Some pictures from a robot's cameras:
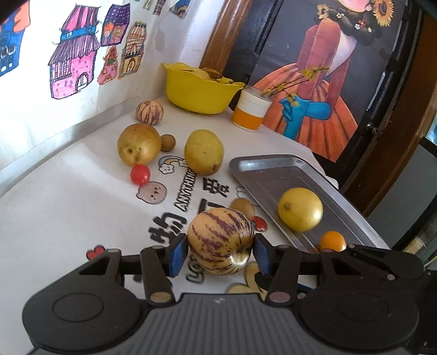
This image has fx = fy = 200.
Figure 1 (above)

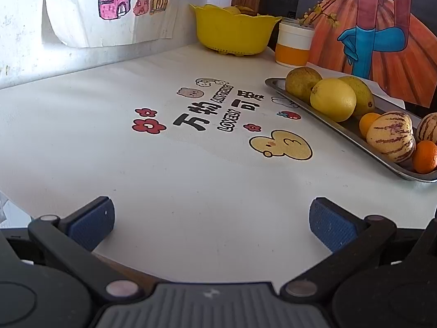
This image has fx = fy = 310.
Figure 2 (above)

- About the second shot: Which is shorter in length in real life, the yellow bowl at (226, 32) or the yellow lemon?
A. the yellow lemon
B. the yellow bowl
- A. the yellow lemon
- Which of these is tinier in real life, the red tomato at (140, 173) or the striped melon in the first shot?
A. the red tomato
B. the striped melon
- A. the red tomato
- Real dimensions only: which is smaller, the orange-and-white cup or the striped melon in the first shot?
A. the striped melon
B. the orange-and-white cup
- A. the striped melon
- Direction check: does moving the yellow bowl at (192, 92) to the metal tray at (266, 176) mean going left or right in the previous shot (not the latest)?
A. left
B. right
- B. right
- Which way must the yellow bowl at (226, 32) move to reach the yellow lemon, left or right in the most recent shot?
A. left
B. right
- B. right
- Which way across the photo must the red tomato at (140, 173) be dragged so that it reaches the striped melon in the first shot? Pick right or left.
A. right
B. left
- A. right
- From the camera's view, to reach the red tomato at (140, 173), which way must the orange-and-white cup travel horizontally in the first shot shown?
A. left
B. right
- A. left
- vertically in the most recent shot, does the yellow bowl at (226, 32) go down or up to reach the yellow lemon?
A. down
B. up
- A. down
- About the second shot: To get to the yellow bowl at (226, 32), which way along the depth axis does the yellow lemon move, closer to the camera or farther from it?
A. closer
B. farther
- B. farther
